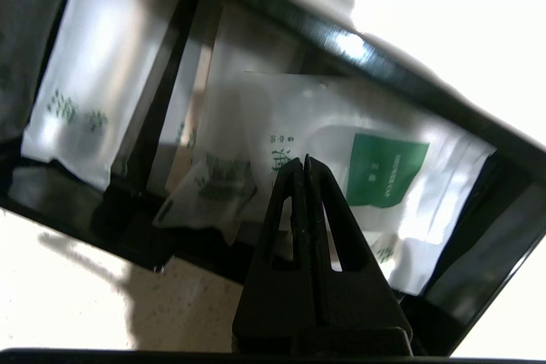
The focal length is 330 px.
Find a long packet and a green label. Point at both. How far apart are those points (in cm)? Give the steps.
Long packet: at (84, 91), depth ≈ 12.7 cm
Green label: at (387, 169), depth ≈ 13.7 cm
Offset in the image plane ≈ 12.4 cm
Depth offset = 13.7 - 12.7 = 1.0 cm
Distance = √(offset in the image plane² + depth offset²) = √(12.4² + 1.0²) = 12.4 cm
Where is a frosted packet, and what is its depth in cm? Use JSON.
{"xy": [210, 186], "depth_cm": 13.9}
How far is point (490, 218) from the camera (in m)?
0.147
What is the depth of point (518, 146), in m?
0.097
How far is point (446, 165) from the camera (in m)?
0.142
